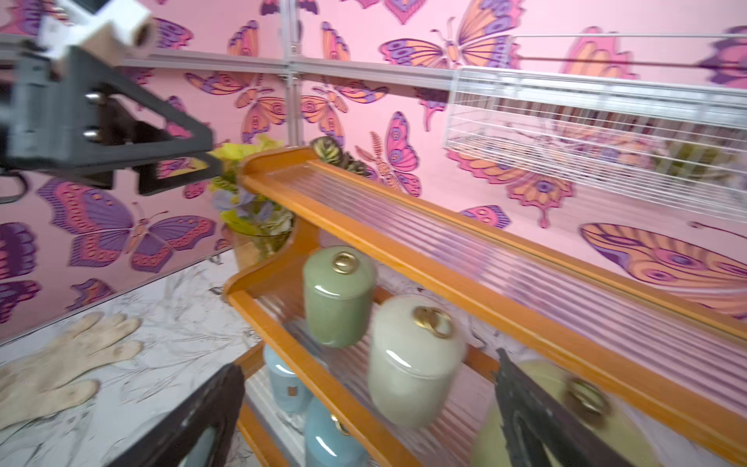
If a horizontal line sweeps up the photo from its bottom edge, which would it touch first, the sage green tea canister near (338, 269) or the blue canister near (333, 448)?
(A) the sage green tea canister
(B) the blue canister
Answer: B
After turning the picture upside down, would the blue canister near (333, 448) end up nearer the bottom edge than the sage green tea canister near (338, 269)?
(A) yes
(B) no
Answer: B
